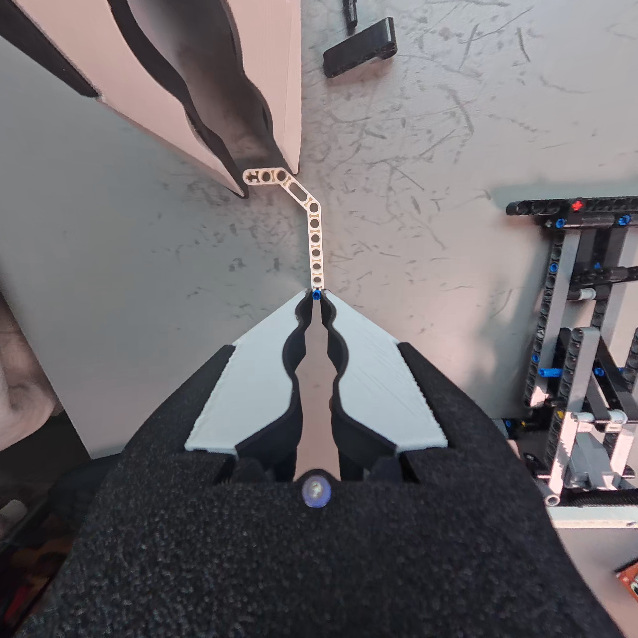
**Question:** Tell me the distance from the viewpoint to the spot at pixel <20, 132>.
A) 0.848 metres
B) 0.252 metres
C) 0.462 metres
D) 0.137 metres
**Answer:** D)

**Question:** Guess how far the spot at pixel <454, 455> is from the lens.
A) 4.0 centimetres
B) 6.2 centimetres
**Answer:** B)

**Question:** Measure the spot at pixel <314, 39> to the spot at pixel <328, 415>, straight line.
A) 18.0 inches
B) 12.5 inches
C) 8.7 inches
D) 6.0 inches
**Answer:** C)

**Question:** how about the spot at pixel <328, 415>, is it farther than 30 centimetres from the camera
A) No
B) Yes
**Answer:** A)

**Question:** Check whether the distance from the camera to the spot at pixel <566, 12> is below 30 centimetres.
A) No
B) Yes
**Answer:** B)

